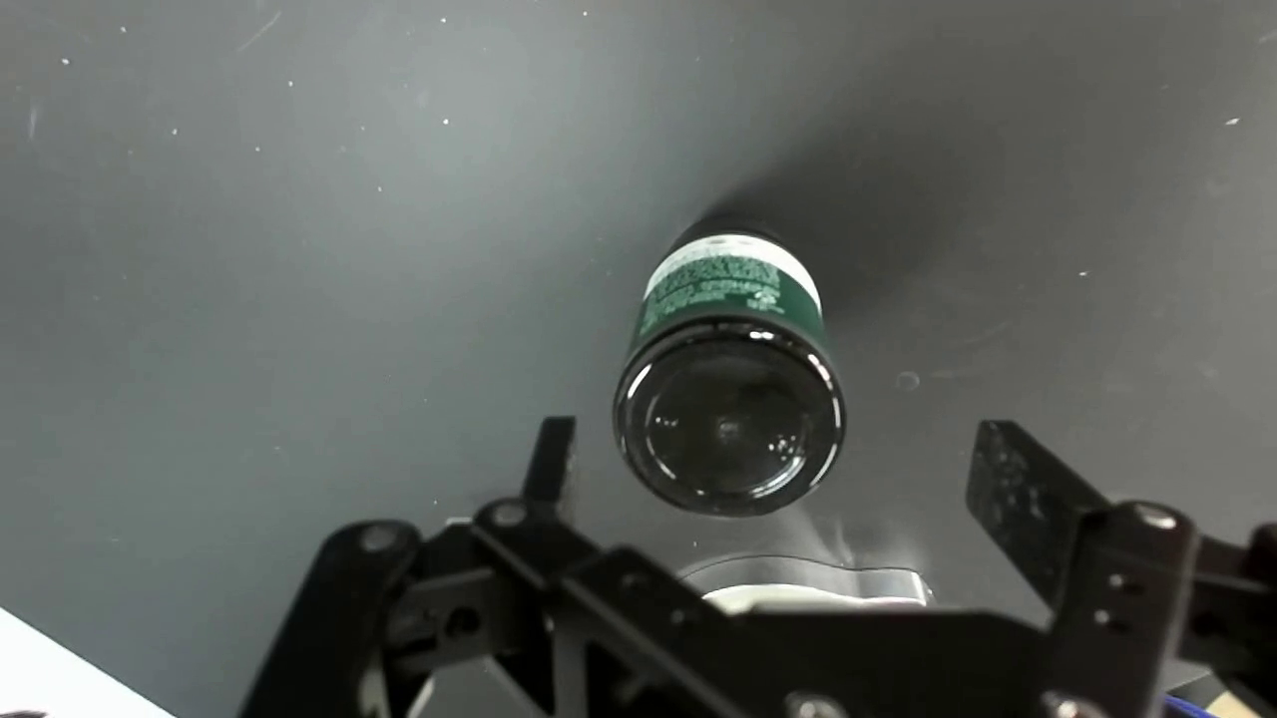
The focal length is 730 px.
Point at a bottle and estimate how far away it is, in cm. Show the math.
Location: (729, 412)
Edge pixels: (632, 341), (843, 402)
Span in pixels = √((843 − 632)² + (402 − 341)²) = 220 px
True span ≈ 5.7 cm
Distance from the camera = focal length × true span ÷ span in pixels = 730 × 5.7 ÷ 220 = 18.9 cm
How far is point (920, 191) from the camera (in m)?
0.283
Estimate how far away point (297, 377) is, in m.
0.353
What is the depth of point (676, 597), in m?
0.089
